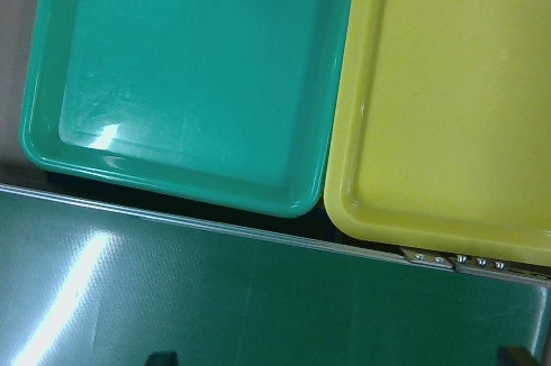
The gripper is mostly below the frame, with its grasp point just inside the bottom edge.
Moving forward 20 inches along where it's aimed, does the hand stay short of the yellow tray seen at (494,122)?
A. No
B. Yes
A. No
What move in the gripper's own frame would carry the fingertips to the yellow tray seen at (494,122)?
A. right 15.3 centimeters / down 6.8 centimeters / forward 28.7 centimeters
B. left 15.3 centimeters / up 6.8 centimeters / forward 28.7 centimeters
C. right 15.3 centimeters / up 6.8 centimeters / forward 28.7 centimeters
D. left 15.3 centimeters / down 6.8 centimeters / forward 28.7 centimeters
C. right 15.3 centimeters / up 6.8 centimeters / forward 28.7 centimeters
